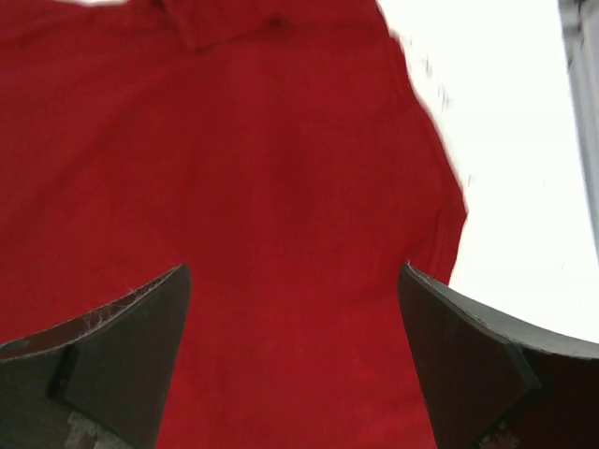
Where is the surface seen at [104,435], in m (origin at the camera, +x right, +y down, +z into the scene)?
(-0.045, 0.048, 0.083)

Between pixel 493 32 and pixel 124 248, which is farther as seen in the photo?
pixel 493 32

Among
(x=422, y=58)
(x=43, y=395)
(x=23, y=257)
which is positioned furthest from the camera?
(x=422, y=58)

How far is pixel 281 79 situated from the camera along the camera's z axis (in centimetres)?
30.7

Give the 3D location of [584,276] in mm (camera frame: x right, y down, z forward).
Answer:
(268, 48, 338)

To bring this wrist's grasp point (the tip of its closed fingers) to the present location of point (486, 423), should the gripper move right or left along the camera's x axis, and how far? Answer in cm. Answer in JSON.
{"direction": "right", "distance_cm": 4.4}

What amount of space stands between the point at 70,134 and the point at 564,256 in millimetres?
441

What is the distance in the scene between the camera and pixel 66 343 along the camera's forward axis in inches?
2.97

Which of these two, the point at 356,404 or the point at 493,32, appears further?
the point at 493,32

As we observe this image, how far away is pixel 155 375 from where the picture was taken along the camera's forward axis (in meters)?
0.113

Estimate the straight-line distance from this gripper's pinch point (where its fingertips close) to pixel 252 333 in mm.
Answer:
162

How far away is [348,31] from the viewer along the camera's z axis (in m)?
0.319

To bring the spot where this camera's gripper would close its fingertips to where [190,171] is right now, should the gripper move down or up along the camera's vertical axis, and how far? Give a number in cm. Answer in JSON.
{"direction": "up", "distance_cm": 6.4}

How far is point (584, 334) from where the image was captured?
0.335m

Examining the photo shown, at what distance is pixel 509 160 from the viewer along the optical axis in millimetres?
336

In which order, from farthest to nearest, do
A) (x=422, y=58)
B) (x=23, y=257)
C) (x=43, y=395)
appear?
1. (x=422, y=58)
2. (x=23, y=257)
3. (x=43, y=395)

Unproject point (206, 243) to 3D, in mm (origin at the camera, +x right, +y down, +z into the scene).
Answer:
(-73, 15, 293)

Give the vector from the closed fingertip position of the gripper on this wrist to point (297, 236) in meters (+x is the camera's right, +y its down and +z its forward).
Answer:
(0.001, -0.012, 0.155)

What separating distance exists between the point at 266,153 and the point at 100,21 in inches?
6.77

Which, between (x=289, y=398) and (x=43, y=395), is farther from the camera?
(x=289, y=398)

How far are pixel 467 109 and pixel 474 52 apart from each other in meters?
0.056

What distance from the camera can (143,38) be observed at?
0.970ft

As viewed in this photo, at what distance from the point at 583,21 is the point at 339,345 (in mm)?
411

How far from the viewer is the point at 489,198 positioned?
33.2 centimetres

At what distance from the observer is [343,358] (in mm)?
303

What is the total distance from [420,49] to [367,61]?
0.056 m

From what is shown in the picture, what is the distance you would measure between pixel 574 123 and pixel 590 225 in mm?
100
